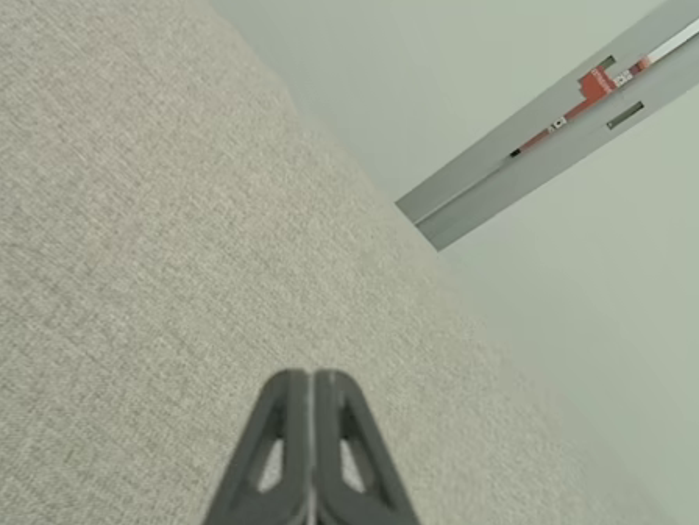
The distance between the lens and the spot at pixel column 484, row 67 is 0.742 metres.
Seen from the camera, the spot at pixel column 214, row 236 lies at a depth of 0.281 metres.
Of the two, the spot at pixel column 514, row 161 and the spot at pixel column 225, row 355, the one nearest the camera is the spot at pixel column 225, row 355.
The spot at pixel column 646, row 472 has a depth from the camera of 0.964 metres.
